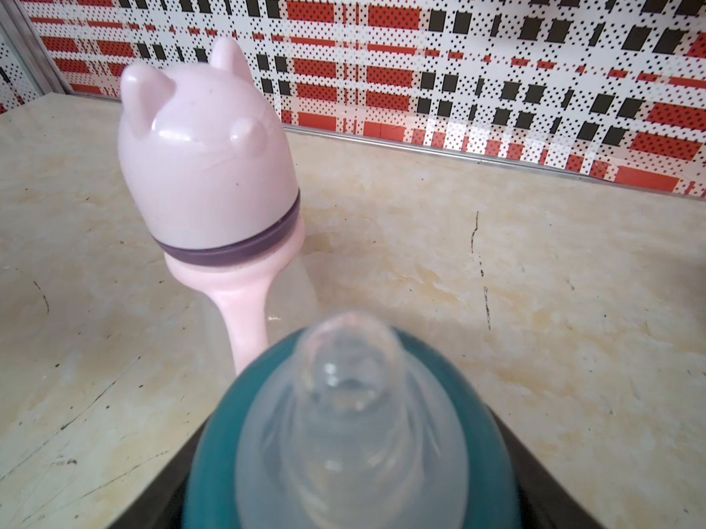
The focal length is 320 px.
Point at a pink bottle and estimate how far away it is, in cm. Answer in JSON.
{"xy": [204, 146], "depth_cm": 11.3}
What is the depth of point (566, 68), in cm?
39.4
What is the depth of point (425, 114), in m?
0.49
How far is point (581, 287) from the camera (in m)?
0.30
